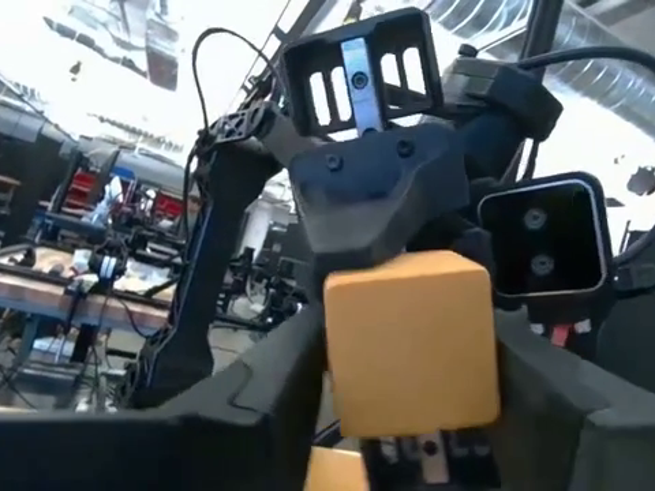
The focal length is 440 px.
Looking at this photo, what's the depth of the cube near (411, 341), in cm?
around 8 centimetres
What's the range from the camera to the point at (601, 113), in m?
around 2.84 metres
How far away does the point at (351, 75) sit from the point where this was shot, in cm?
around 15 centimetres
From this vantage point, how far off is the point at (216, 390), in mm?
around 65 millimetres
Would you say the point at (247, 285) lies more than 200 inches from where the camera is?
no
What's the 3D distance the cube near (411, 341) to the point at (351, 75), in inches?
around 4 inches
